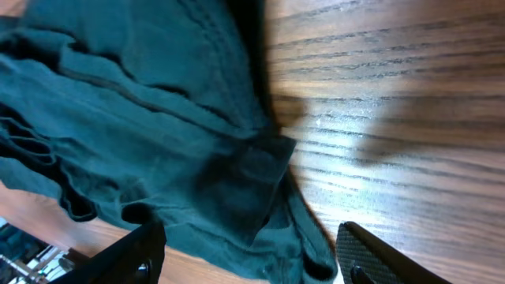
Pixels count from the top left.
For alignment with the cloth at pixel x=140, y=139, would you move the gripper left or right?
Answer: left
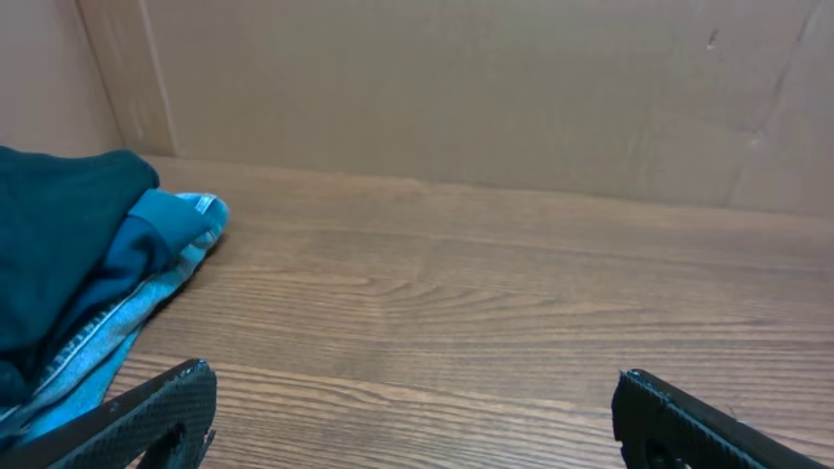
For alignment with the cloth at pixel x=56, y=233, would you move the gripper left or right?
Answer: left
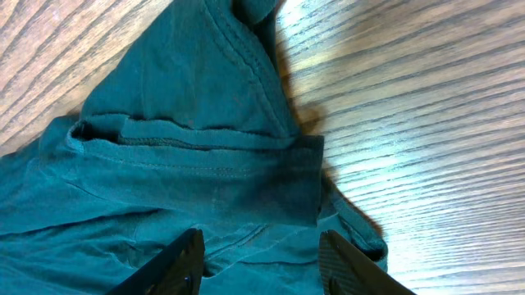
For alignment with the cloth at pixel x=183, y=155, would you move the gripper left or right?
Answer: left
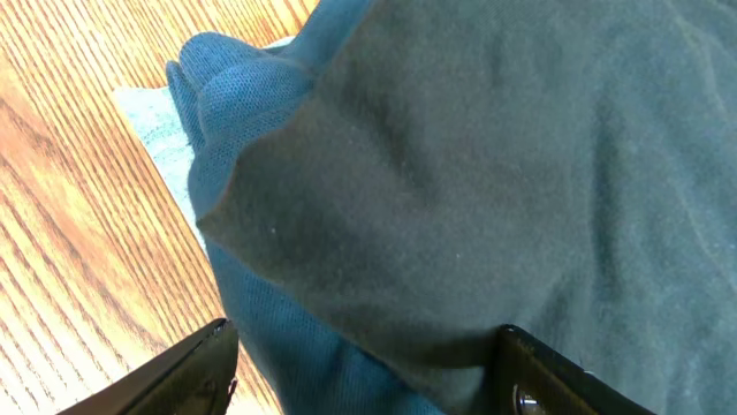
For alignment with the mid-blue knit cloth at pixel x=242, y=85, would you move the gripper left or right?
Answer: left
